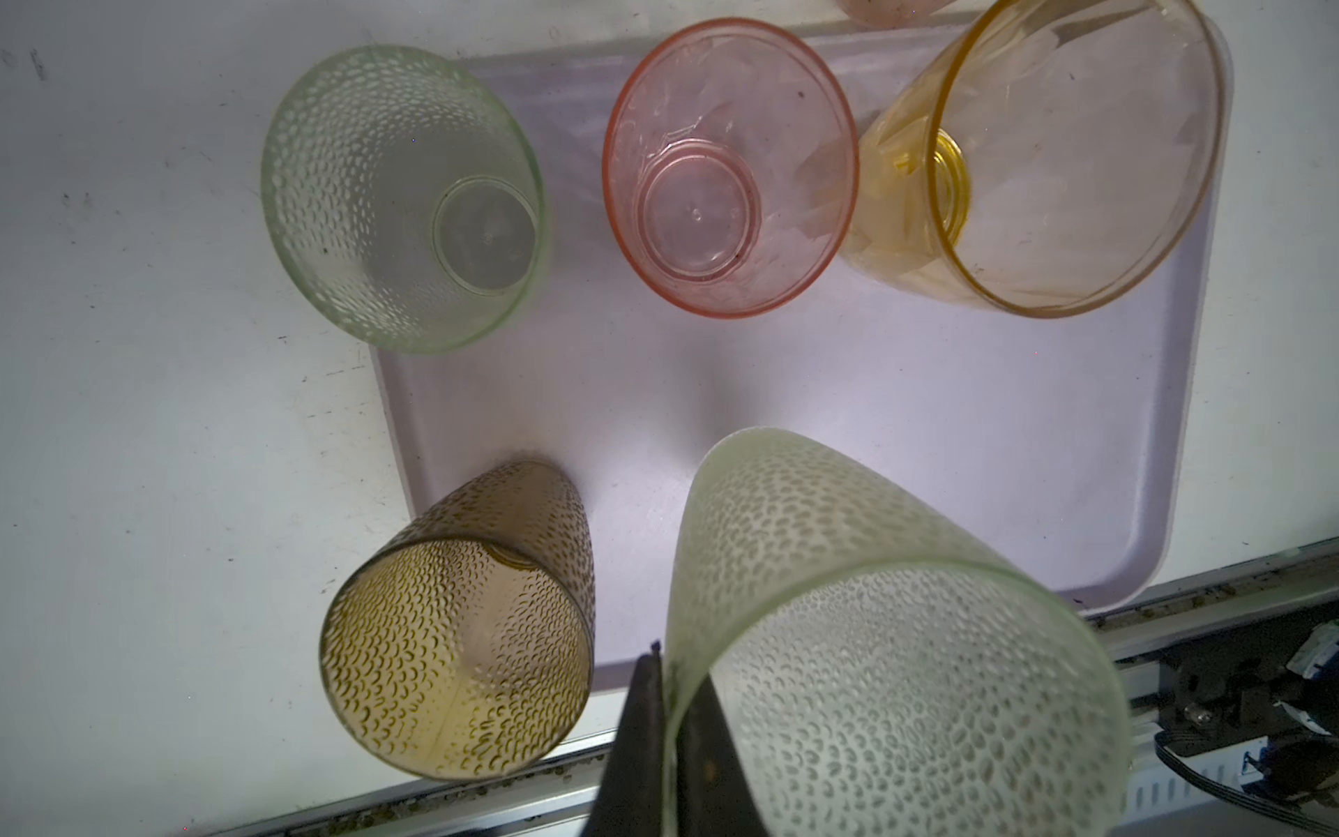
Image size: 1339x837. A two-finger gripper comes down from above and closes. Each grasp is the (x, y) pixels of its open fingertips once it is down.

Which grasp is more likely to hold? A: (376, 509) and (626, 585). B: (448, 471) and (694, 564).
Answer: A

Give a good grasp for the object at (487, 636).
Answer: [[362, 548], [607, 652]]

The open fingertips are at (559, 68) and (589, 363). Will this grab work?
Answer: No

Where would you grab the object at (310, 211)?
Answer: [[457, 64], [501, 362]]

